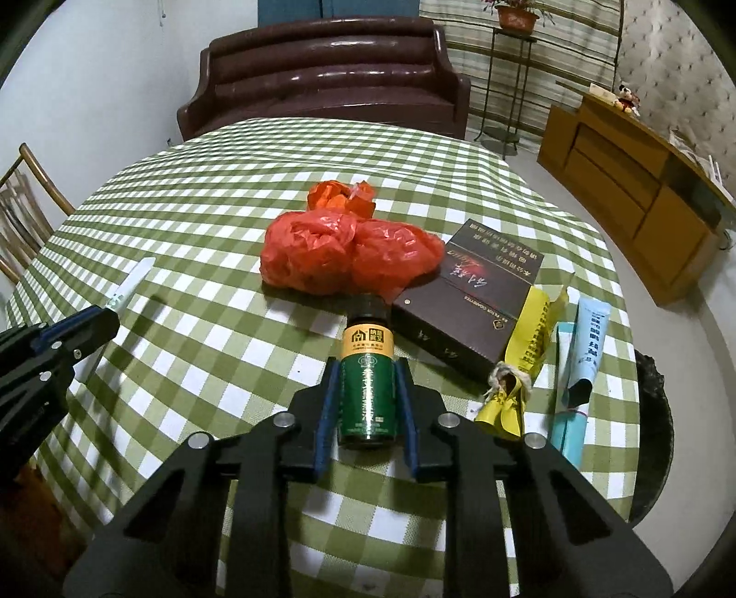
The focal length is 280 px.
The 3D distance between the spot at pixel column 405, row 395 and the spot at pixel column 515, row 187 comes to 29.8 cm.
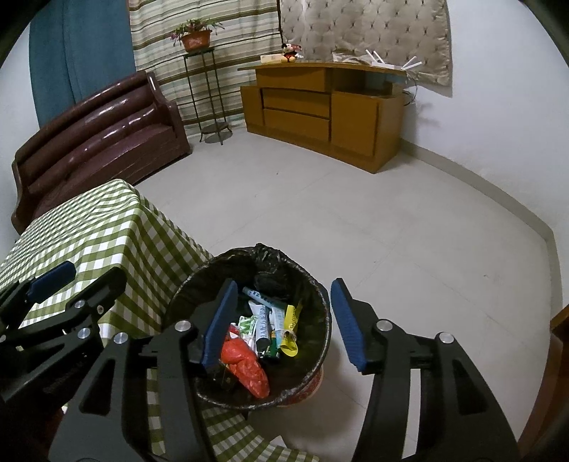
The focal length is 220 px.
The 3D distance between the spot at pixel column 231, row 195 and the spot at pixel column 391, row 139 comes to 110.3 cm.
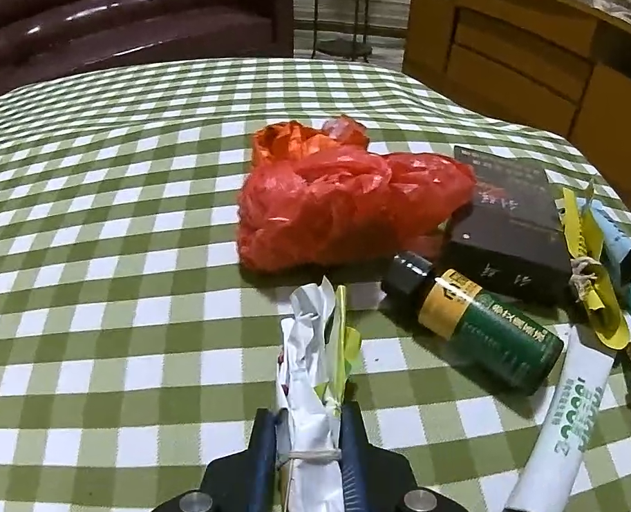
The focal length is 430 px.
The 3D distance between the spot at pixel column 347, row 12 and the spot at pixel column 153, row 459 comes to 226.1 cm.
